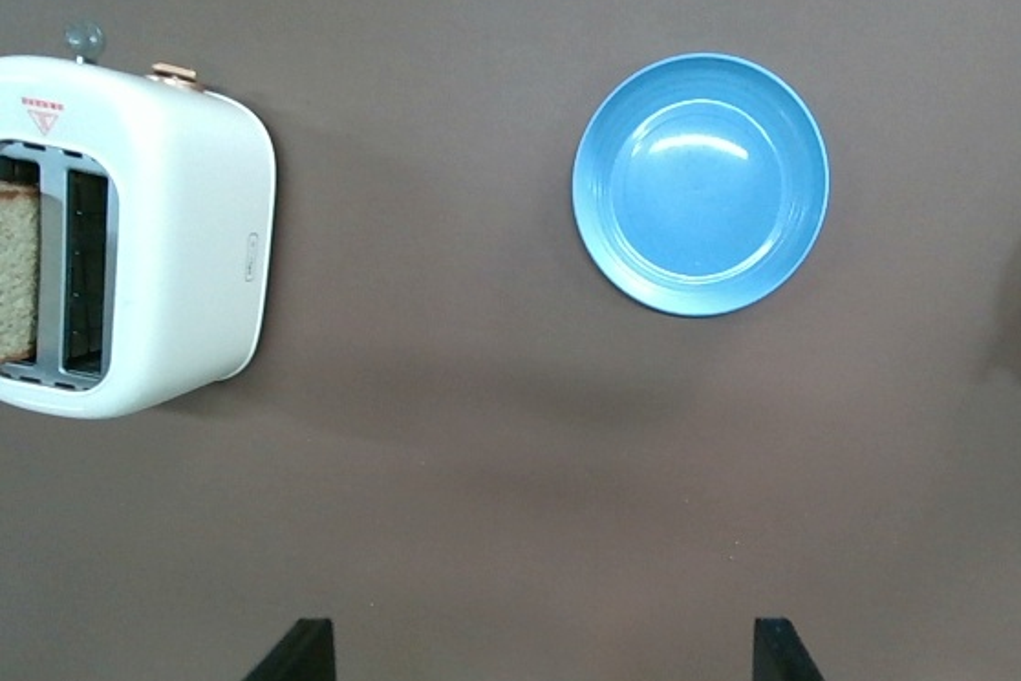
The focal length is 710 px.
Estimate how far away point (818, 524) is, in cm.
63.7
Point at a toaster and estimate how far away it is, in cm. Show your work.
Pixel: (152, 169)
Edge pixels: (138, 75), (138, 409)
Span in the image = 409 − 75 = 334 px
Physical span ≈ 21.3 cm
Distance = focal length × physical span / span in the image = 710 × 21.3 / 334 = 45.3 cm
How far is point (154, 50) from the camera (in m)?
0.563
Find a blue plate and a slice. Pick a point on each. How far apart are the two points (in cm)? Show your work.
Blue plate: pixel (701, 169), depth ≈ 56.7 cm
Slice: pixel (19, 200), depth ≈ 42.4 cm
Gap across the image ≈ 43.7 cm
Depth gap = 56.7 − 42.4 = 14.3 cm
Total distance = √(gap across the image² + depth gap²) = √(43.7² + 14.3²) = 46.0 cm
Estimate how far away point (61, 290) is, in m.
0.444
